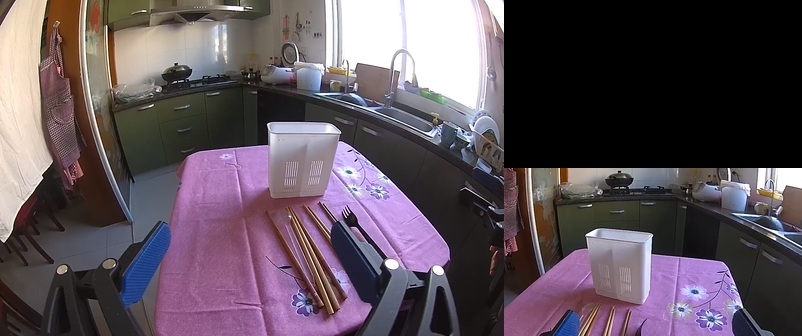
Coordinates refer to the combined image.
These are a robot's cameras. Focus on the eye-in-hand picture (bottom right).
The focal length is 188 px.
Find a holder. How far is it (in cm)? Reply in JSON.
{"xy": [620, 265], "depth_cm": 39.6}
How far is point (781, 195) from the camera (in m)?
1.16
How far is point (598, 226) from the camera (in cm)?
187.7
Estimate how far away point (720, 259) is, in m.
1.17
